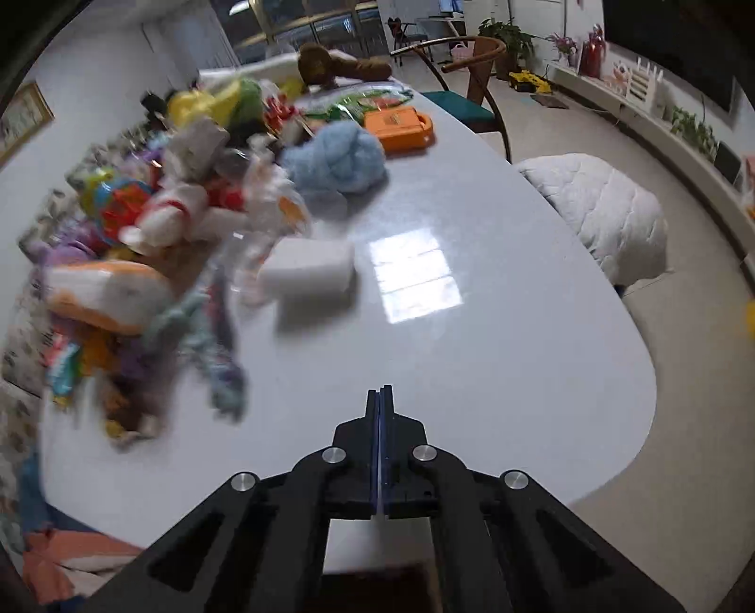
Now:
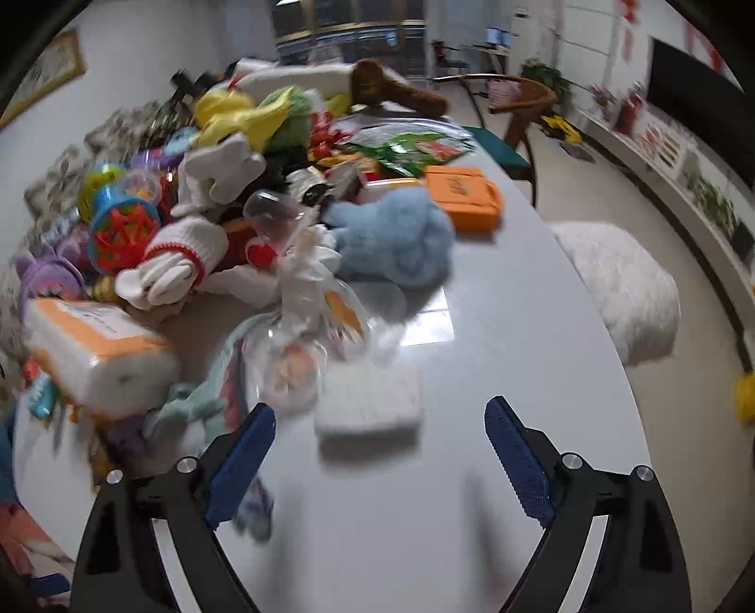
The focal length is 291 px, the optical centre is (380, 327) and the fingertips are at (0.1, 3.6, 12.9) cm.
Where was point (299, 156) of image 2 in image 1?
[257, 128]
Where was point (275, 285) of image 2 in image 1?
[246, 217]
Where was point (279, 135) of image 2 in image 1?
[237, 114]
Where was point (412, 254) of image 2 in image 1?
[342, 164]
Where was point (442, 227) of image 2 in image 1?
[371, 145]
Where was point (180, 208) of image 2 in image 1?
[167, 179]
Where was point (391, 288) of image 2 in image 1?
[333, 195]
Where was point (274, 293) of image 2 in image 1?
[247, 223]
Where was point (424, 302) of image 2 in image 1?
[363, 205]
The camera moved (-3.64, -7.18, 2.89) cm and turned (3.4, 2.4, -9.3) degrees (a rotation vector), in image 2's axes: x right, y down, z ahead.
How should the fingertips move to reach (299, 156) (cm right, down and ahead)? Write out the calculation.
In image 1: (257, 128)
Lens distortion: too large to triangulate
Depth ≈ 21.9 cm
Right of the camera ≈ -7.2 cm
Down from the camera ≈ -15.1 cm
From the fingertips = (right, down, depth) - fingertips = (-7.2, -15.1, 21.9) - (0.1, 3.6, 12.9) = (-7.3, -18.7, 9.0) cm
Between the fingers? no
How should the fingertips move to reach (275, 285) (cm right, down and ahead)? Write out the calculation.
In image 1: (246, 217)
Lens distortion: too large to triangulate
Depth ≈ 19.5 cm
Right of the camera ≈ -7.4 cm
Down from the camera ≈ -3.0 cm
From the fingertips = (right, down, depth) - fingertips = (-7.4, -3.0, 19.5) - (0.1, 3.6, 12.9) = (-7.5, -6.6, 6.6) cm
Between the fingers? no
